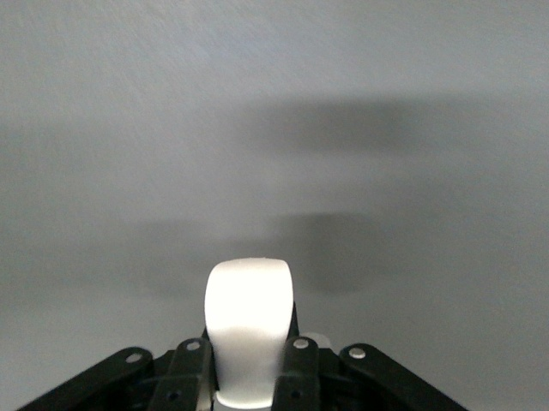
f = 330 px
The camera's distance to the white bun at 249,321 comes out to 124 mm.
Pixel 535,103 is at a depth of 198 mm.
Between pixel 129,368 and pixel 338,303, the greater distance from the camera belongs to pixel 338,303.
Pixel 358,98 sits 200 mm from the camera.
As the crow flies, the white bun at 249,321 to pixel 129,368 is 42 mm.
The camera depth at pixel 369,203 is 225 mm.
Along the camera's viewing axis, pixel 386,56 is 191 mm out.
